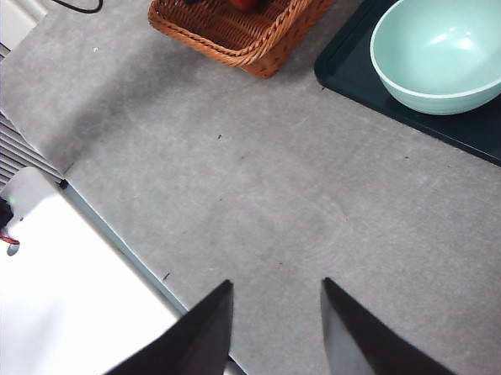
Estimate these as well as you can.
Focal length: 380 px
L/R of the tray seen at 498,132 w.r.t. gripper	right
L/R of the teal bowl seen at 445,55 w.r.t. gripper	right
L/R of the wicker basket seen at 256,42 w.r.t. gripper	left
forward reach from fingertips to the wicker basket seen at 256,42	287 millimeters
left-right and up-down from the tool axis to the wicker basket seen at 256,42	left by 18 millimeters and up by 82 millimeters
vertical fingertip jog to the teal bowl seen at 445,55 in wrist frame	up by 70 millimeters
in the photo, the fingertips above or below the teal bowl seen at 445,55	below
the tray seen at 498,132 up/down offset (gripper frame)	up by 12 millimeters
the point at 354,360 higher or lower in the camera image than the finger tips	lower
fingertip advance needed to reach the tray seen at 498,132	205 millimeters
